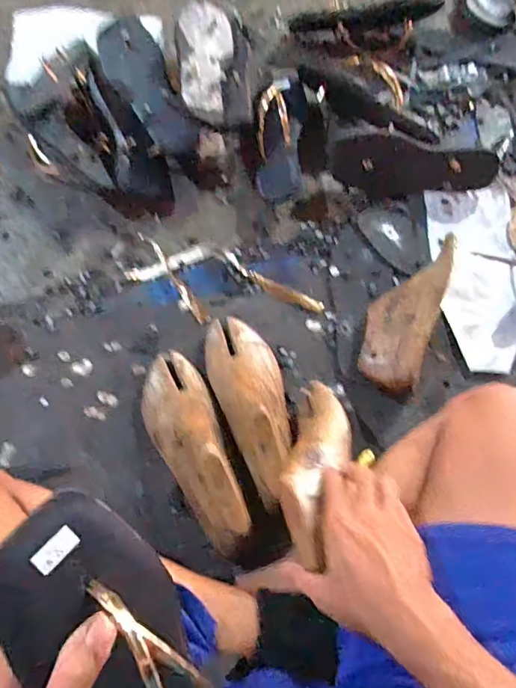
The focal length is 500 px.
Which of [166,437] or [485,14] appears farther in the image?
[485,14]

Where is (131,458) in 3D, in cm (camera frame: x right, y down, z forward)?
(-14.6, 13.2, 58.6)

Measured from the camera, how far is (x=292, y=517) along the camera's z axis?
1.531ft

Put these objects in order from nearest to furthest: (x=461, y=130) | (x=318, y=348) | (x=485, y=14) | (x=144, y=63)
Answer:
(x=318, y=348) → (x=144, y=63) → (x=461, y=130) → (x=485, y=14)

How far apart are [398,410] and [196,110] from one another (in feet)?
1.522

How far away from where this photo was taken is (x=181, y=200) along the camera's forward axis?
29.01 inches

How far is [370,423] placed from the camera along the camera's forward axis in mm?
614

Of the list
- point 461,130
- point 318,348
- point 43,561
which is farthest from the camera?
point 461,130

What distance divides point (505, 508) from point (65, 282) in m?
0.588

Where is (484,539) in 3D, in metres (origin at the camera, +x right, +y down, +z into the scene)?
(0.198, 0.171, 0.441)

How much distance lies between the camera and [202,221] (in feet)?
2.410

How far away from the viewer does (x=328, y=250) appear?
0.715 metres

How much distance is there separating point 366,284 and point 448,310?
11.4 centimetres

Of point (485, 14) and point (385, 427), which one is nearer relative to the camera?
point (385, 427)

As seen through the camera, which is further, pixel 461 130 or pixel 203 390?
pixel 461 130

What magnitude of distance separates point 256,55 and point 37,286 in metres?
0.522

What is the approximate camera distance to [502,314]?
674 mm

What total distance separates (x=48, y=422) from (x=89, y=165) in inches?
14.03

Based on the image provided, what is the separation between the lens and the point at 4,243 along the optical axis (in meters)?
0.700

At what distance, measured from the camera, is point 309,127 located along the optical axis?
793mm

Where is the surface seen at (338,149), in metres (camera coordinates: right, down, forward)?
(0.124, -0.300, 0.780)

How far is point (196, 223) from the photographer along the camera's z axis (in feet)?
2.407

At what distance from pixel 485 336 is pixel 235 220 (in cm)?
38.2
